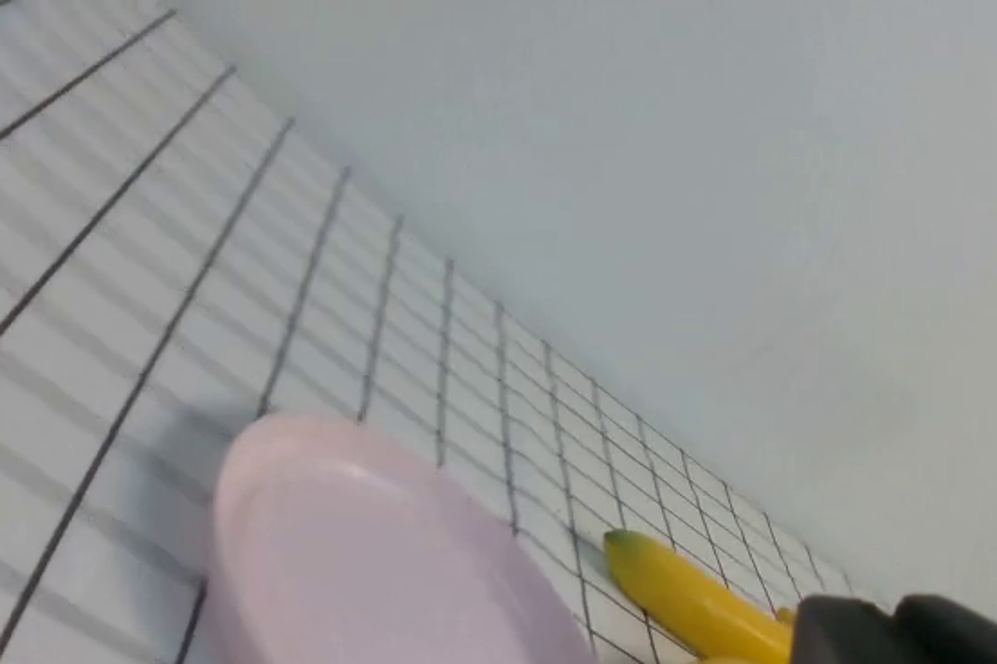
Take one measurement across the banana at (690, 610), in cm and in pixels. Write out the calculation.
Physical size ≈ 3.4 cm
Endpoints: (675, 634), (711, 580)
Apparent size = √((711 - 675)² + (634 - 580)²) = 65 px
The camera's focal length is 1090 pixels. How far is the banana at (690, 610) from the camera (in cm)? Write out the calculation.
Distance = focal length × physical size / apparent size = 1090 × 3.4 / 65 = 57.0 cm
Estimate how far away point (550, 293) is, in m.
0.787
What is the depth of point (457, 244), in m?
0.767
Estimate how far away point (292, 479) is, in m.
0.429
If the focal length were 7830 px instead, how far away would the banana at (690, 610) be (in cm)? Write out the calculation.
Distance = focal length × physical size / apparent size = 7830 × 3.4 / 65 = 409.6 cm
